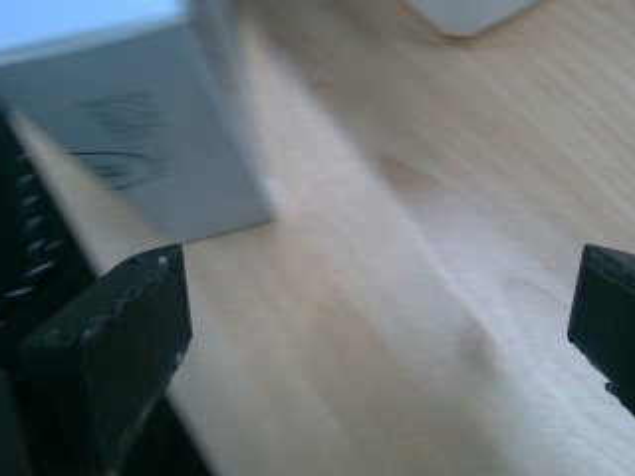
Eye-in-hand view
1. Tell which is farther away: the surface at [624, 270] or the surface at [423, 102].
The surface at [423, 102] is further.
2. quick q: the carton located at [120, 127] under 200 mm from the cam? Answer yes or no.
Yes.
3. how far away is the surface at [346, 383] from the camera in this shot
131 mm or so.
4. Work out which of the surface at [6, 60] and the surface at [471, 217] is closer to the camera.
Should be the surface at [6, 60].
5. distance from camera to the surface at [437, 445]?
Close to 123 mm.
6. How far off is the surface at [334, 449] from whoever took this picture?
Estimated at 125 mm.
